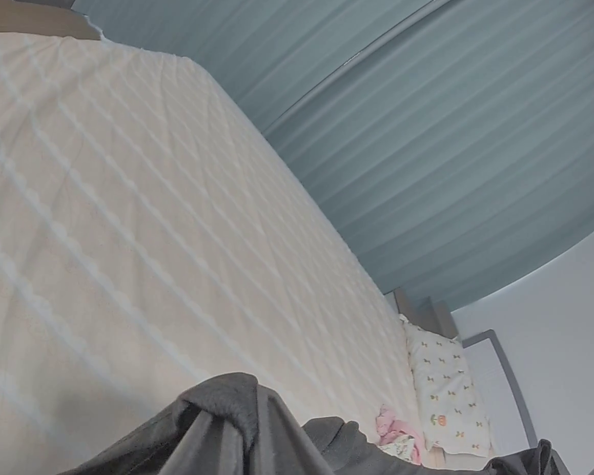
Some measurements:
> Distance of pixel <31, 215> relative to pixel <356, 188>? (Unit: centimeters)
about 144.9 cm
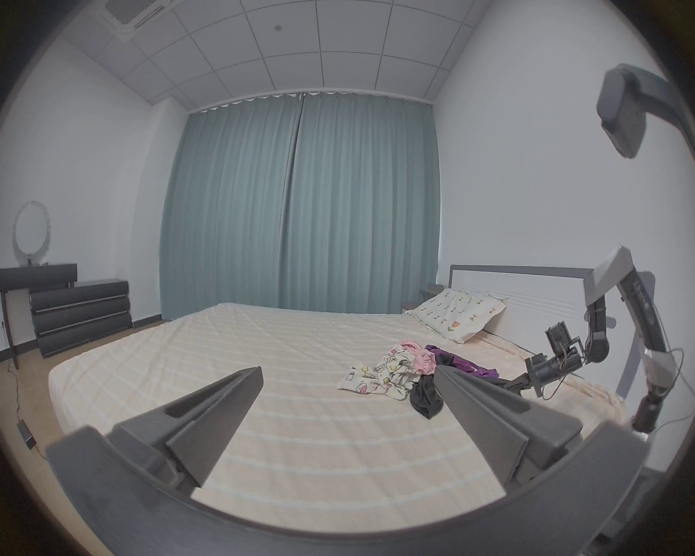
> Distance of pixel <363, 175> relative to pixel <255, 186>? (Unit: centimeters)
about 115.6 cm
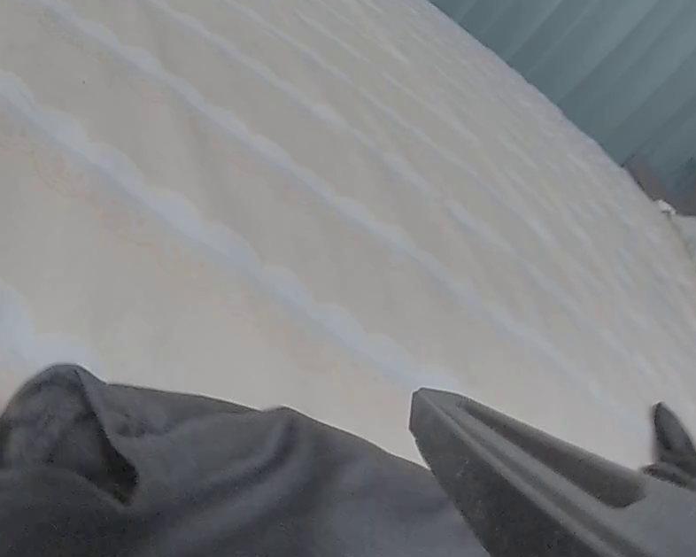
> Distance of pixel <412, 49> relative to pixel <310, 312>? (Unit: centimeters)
about 46.6 cm
